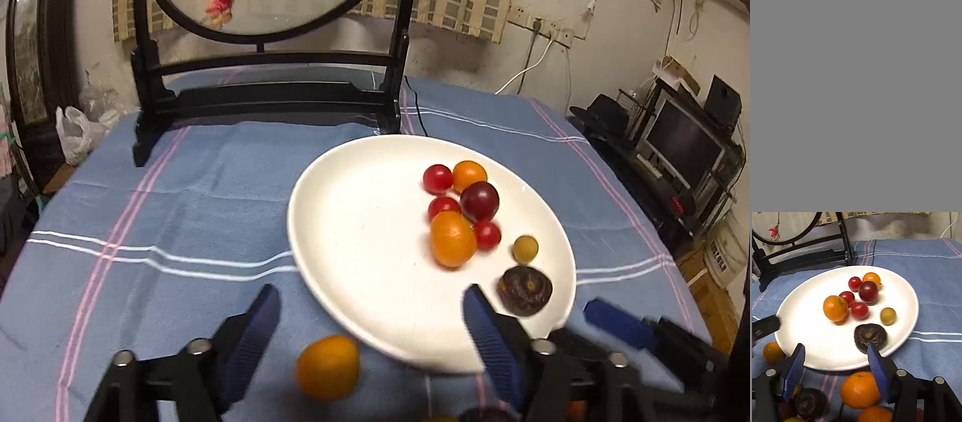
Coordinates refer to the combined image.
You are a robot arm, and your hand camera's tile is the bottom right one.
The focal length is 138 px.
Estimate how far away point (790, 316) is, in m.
0.265
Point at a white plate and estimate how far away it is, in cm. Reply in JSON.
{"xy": [809, 324], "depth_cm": 25.1}
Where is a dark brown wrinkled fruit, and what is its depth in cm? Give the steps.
Location: (870, 337)
Endpoints: (854, 342), (886, 333)
Size in pixels = √((886 − 854)² + (342 − 333)²) = 33 px
Actual size ≈ 4.3 cm
Depth = focal length × actual size ÷ size in pixels = 138 × 4.3 ÷ 33 = 18.0 cm
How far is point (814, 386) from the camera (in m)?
0.166
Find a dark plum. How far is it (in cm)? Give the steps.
Location: (868, 291)
Endpoints: (858, 293), (878, 293)
Size in pixels = 878 − 858 = 20 px
Actual size ≈ 3.5 cm
Depth = focal length × actual size ÷ size in pixels = 138 × 3.5 ÷ 20 = 24.1 cm
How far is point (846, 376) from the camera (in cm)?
16.6
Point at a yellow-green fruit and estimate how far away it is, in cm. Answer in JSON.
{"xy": [888, 316], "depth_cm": 19.3}
